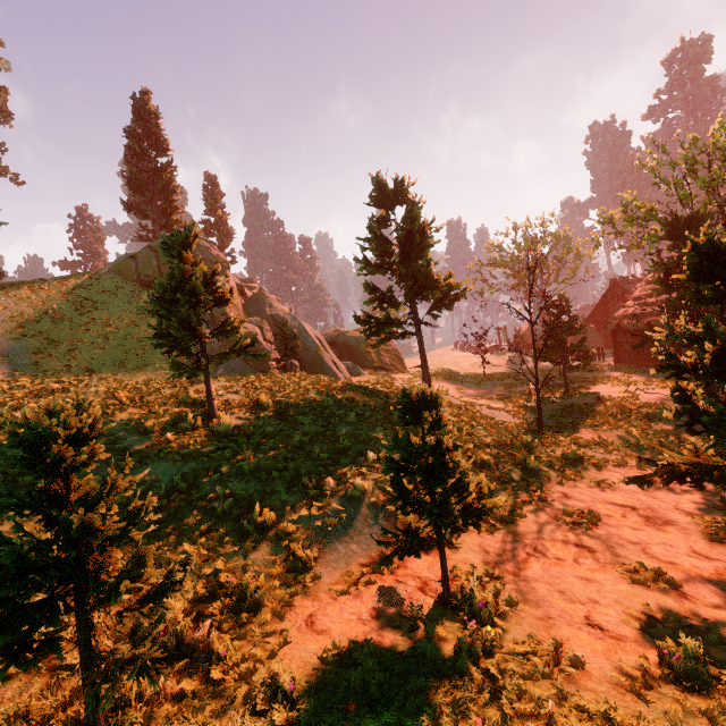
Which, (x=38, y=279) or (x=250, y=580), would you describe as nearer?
(x=250, y=580)

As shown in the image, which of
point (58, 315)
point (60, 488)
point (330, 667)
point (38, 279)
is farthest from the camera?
point (38, 279)

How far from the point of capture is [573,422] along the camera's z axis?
53.3 feet

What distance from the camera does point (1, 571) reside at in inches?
122

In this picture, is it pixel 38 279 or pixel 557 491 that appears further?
pixel 38 279

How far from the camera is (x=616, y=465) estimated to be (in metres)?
12.4

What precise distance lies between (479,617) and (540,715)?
5.22 feet

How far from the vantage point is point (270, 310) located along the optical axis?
29.0 metres

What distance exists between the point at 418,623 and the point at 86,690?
161 inches

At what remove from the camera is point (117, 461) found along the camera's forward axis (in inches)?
351

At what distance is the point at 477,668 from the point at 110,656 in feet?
13.7

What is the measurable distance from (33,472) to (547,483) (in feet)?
38.8

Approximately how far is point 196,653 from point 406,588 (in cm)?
338

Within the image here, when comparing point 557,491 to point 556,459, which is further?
point 556,459

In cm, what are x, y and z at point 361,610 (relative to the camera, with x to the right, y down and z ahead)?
(-3, 401, 588)

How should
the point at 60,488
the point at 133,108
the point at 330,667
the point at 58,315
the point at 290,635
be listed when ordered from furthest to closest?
the point at 133,108
the point at 58,315
the point at 290,635
the point at 330,667
the point at 60,488

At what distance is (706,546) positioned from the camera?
763cm

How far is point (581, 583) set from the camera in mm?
6379

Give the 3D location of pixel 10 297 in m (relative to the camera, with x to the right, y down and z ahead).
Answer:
(-20.45, -3.79, 21.08)

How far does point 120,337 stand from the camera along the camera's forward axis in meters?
21.2

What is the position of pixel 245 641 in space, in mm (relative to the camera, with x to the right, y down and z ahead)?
(-1713, 4064, 5297)

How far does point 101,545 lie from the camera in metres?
3.62

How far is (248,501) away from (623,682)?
6924mm
